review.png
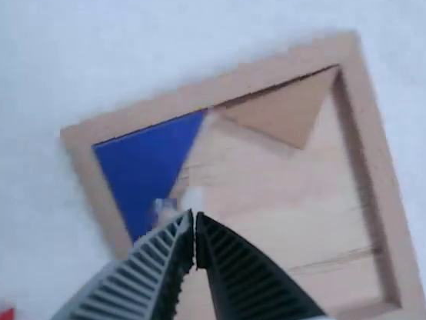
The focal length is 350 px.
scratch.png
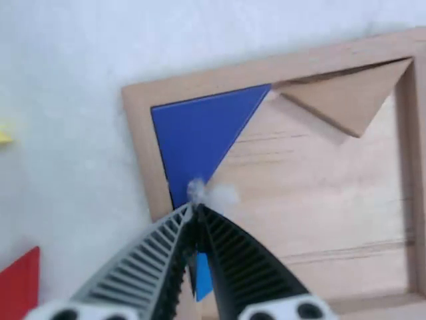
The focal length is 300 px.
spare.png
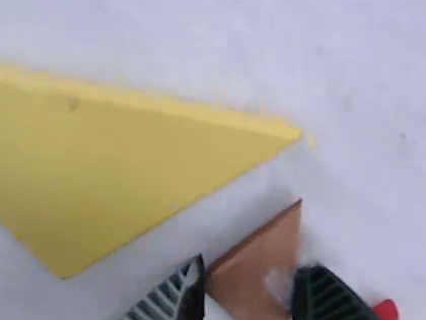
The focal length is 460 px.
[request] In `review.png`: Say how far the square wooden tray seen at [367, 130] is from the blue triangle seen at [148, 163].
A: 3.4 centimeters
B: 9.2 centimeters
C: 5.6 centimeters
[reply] B
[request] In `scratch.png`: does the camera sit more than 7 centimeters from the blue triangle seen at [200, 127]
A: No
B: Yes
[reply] B
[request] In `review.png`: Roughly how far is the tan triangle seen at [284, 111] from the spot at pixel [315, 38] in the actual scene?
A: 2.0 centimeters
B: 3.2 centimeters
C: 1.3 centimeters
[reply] B
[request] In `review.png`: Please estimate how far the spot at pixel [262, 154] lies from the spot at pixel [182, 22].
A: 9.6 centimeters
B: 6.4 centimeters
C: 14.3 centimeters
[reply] B
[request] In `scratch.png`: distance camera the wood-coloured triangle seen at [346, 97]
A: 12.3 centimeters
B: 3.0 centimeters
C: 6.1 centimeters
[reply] A
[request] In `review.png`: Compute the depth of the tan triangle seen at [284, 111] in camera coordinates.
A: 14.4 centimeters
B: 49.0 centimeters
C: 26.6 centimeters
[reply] A
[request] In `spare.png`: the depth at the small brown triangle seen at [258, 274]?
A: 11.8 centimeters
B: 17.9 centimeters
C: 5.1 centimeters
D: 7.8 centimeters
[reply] A
